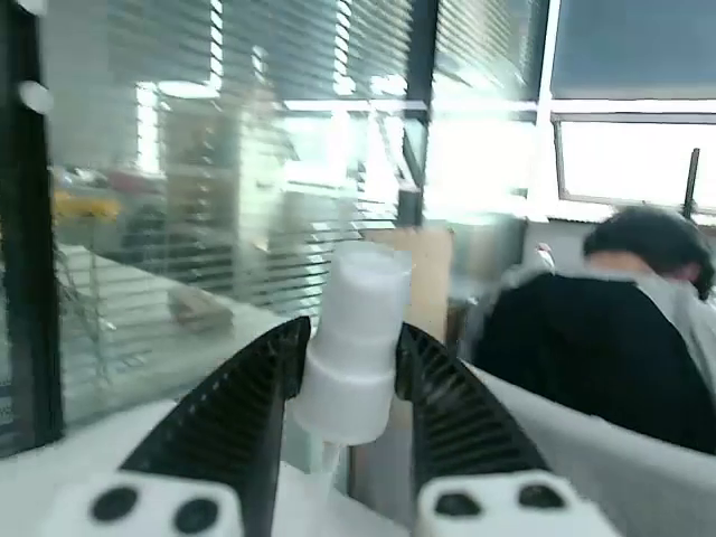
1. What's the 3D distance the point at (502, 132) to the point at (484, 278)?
around 45 cm
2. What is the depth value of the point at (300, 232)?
around 96 cm
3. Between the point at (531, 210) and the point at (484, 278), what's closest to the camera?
the point at (484, 278)
